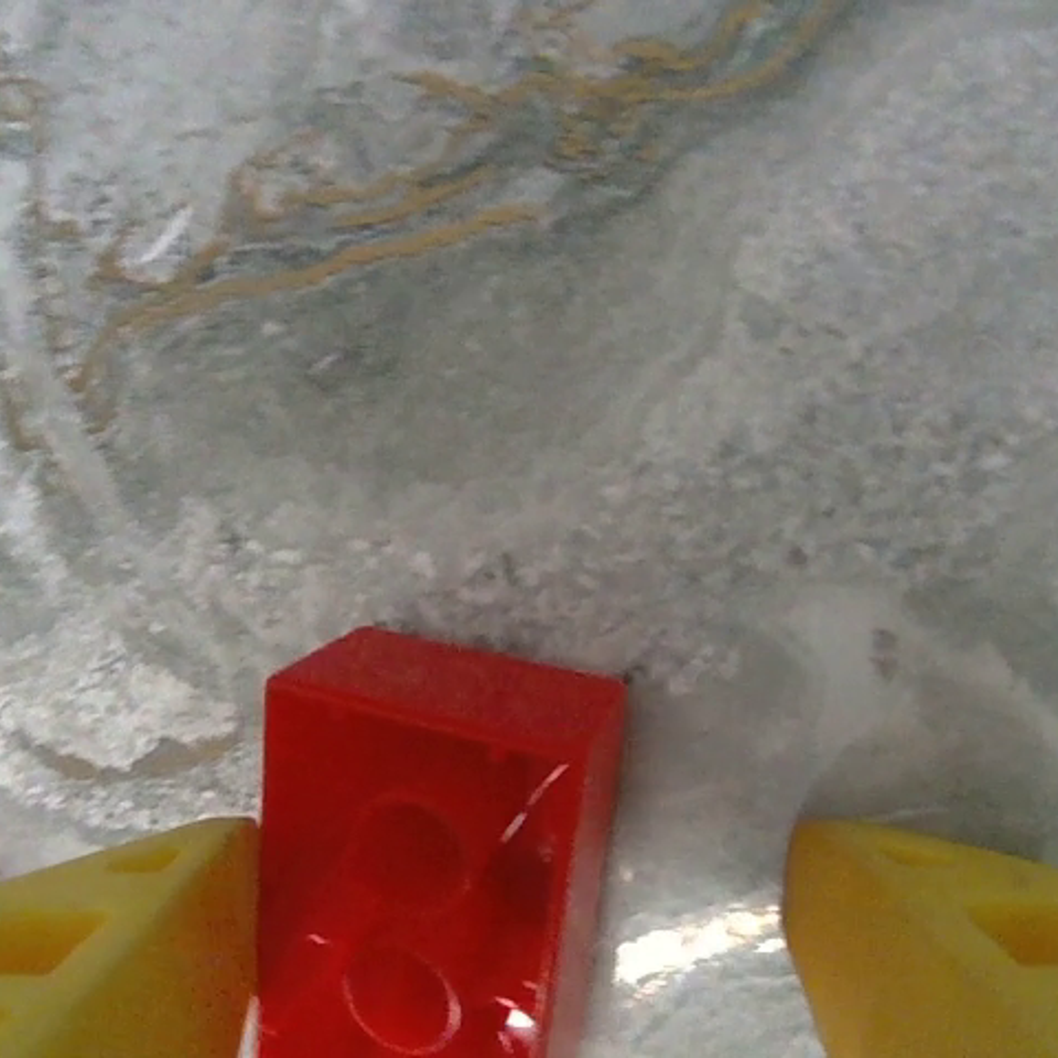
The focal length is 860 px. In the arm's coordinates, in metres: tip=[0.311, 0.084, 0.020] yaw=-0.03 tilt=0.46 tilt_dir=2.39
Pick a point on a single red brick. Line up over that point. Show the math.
Single red brick: pixel (437, 847)
Going straight down, the gripper lands at: (535, 855)
Error right in the picture ≈ -0.005 m
Error up in the picture ≈ 0.007 m
Picture right, in the arm's axes = (cos(yaw), sin(yaw)) = (cos(-0.03), sin(-0.03)) = (1.000, -0.030)
Picture up, in the arm's axes = (-sin(yaw), cos(yaw)) = (0.030, 1.000)
Move = error right × picture right + error up × picture up = -0.005 × (1.000, -0.030) + 0.007 × (0.030, 1.000) = (-0.005, 0.007) m
New position = tip + move = (0.311, 0.084) + (-0.005, 0.007) = (0.306, 0.091) m
Length of the move = √((-0.005)² + 0.007²) = 0.009 m
Already lined up (within 0.02 m)? 0.009 < 0.02, so yes
